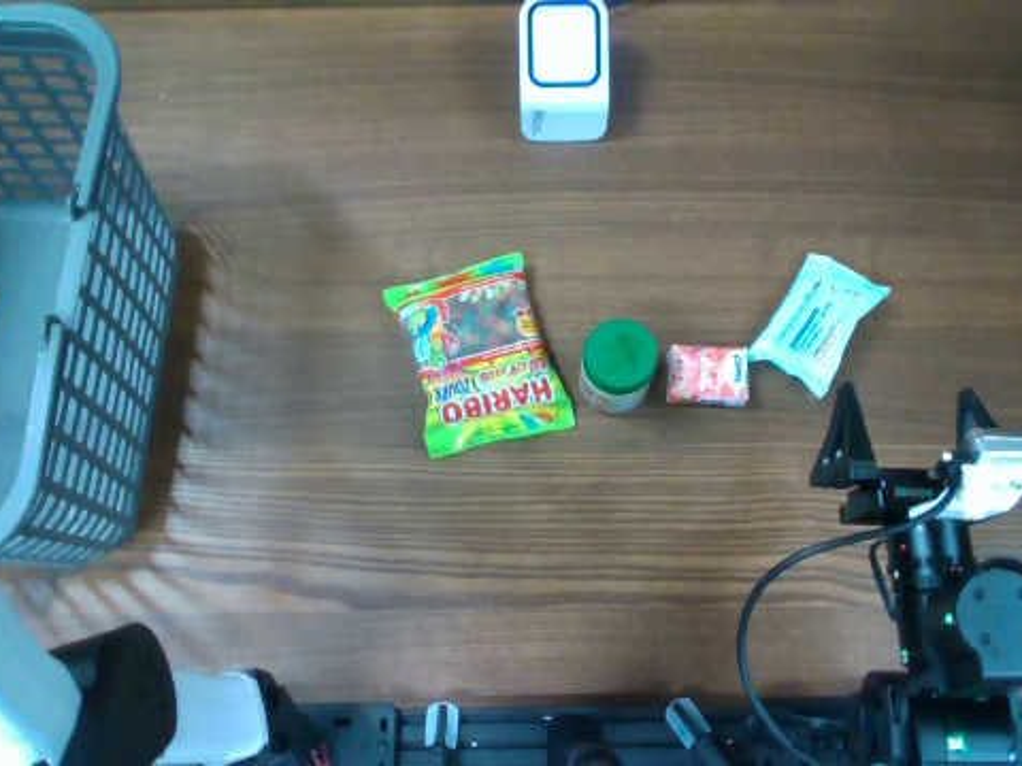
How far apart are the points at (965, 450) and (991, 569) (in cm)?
17.1
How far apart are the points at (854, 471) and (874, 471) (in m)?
0.014
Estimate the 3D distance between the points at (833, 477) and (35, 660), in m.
0.515
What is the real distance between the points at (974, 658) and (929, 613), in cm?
4.6
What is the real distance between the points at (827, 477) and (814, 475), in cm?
2.5
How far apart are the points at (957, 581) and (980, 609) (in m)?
0.023
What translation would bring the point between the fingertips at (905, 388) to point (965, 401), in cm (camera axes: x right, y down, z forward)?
4.7, 1.0, 0.4
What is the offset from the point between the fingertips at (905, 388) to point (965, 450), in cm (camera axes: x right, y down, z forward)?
4.7, 4.7, 0.4
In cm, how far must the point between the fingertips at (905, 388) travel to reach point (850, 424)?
7.4
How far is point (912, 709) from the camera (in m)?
0.640
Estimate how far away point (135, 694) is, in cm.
44.5
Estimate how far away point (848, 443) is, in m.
0.685
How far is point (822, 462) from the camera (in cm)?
72.7
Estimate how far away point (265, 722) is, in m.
0.683
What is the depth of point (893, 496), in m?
0.671
